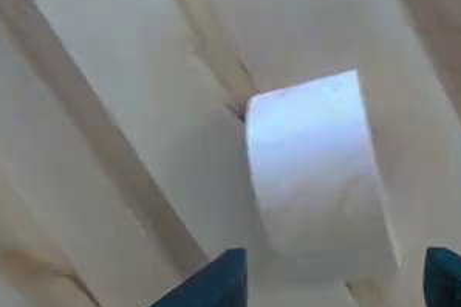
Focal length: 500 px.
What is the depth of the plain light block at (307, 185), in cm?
12.3
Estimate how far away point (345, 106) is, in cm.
12.5
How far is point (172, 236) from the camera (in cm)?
16.5
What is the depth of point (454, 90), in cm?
13.8
